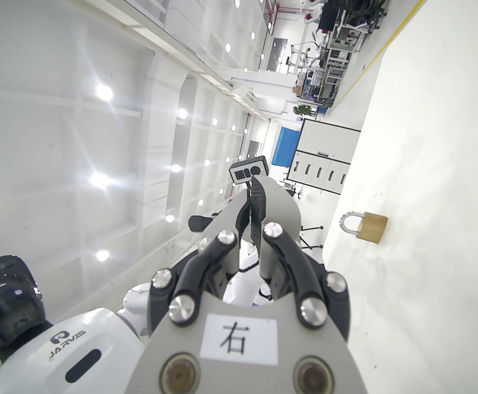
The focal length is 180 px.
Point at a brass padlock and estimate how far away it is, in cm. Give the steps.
Pixel: (369, 227)
Edges: (358, 238), (366, 212)
Apparent size = √((366 - 358)² + (238 - 212)²) = 27 px
True size ≈ 4.8 cm
Depth = focal length × true size / apparent size = 180 × 4.8 / 27 = 32.0 cm
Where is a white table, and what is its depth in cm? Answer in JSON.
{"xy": [418, 156], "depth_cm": 24.6}
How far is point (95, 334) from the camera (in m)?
0.375
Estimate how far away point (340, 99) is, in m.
5.006
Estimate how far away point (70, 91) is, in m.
2.515
